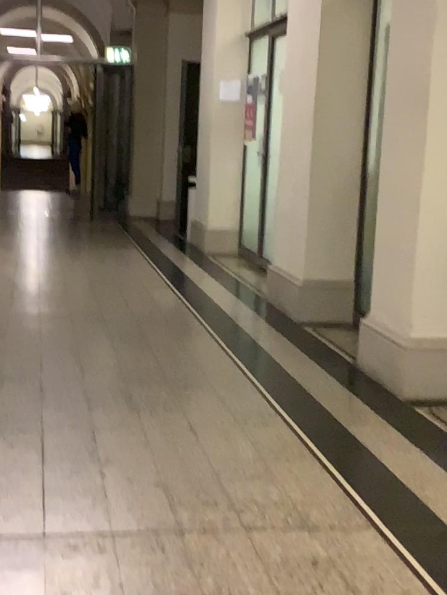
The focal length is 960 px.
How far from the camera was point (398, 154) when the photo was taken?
15.3 feet

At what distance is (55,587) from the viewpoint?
2.46 meters

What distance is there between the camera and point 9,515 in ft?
9.46

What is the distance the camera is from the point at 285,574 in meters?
2.64

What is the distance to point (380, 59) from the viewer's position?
4.84m

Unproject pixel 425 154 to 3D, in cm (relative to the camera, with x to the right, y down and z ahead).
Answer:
(93, -66, 448)

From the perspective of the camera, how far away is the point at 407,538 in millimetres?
2928

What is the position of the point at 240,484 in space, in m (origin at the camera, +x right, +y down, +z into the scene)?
(0.06, 0.63, 3.29)

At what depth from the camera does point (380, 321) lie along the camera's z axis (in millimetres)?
4818

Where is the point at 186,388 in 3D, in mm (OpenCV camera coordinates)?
(-172, 416, 4395)

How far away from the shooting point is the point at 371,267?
196 inches

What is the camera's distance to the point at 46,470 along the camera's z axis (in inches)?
129
